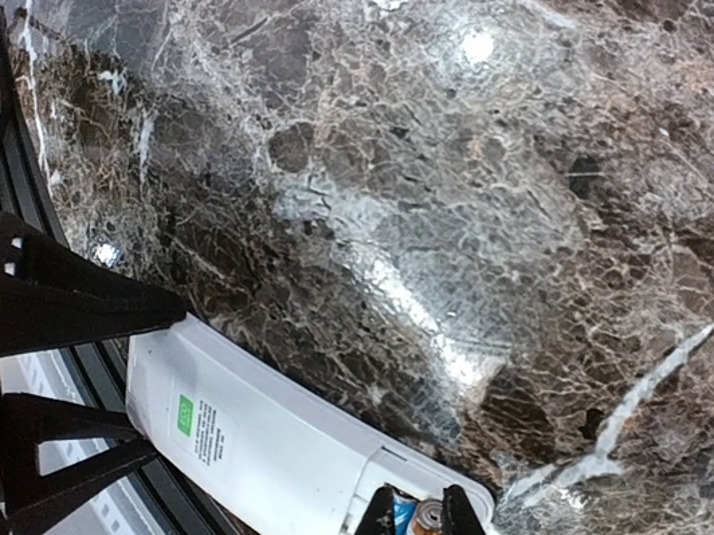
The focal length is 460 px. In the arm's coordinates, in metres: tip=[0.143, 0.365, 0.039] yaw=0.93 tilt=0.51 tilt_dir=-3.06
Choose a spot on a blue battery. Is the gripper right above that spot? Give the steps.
Blue battery: at (410, 508)
Spot straight below the gripper: (455, 452)
Gap right in the image: about -0.007 m
Gap up in the image: about -0.012 m
Image right, in the arm's axes = (cos(yaw), sin(yaw)) = (cos(0.93), sin(0.93)) = (0.598, 0.802)
Image up, in the arm's axes = (-sin(yaw), cos(yaw)) = (-0.802, 0.598)
Move = gap right * image right + gap up * image up = -0.007 * (0.598, 0.802) + (-0.012) * (-0.802, 0.598) = (0.005, -0.013) m
Goal = tip + move = (0.143, 0.365) + (0.005, -0.013) = (0.148, 0.352) m
Distance to move = sqrt(0.005^2 + (-0.013)^2) = 0.014 m
Lined up (within 0.02 m)? 0.014 < 0.02, so yes
